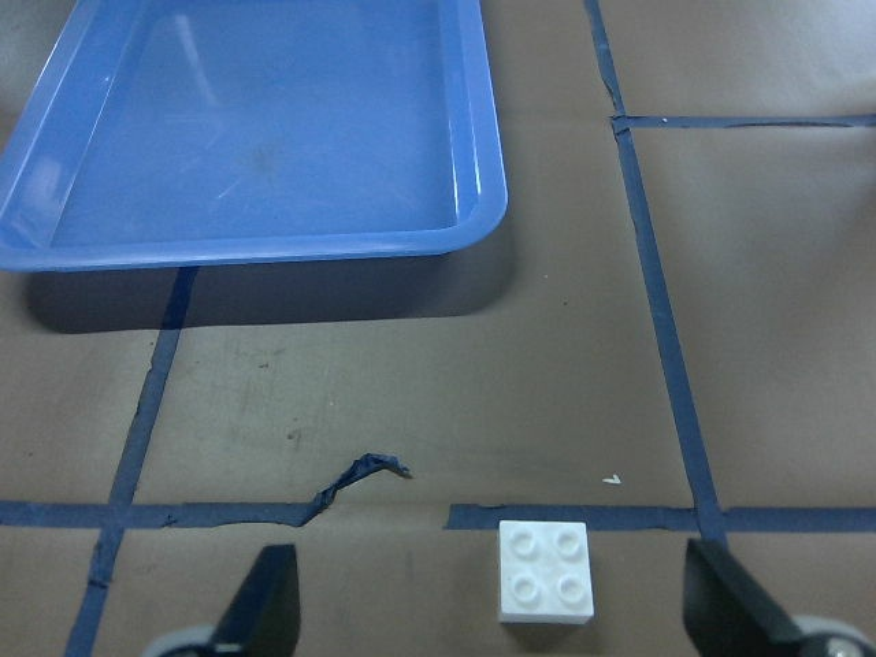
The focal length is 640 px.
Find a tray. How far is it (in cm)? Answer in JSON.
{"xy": [193, 130], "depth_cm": 39.0}
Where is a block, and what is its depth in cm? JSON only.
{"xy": [545, 587], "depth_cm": 22.2}
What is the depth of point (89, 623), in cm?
23.6
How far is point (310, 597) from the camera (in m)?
0.241
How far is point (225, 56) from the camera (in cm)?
43.2
